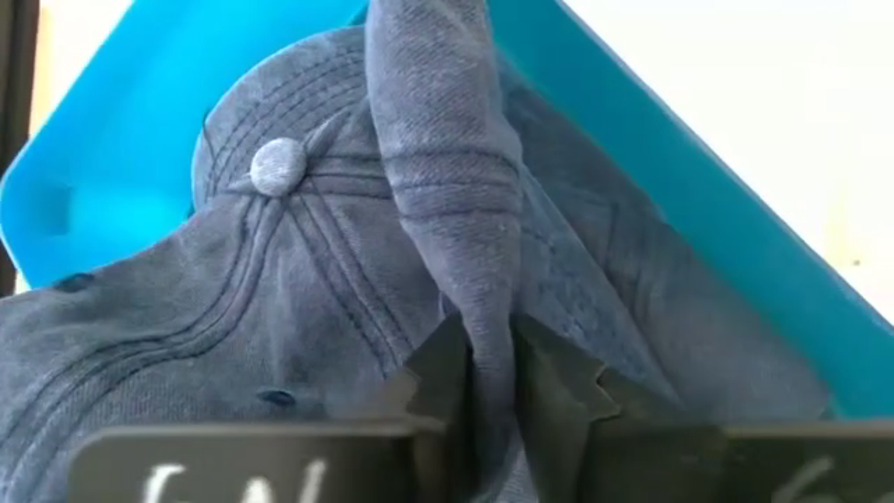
Input: Tell me the horizontal and vertical moves to align the end effector with the blue denim hat at (280,280). A rough figure will do. Say it as you would aloud.
Output: six centimetres to the left, one centimetre up
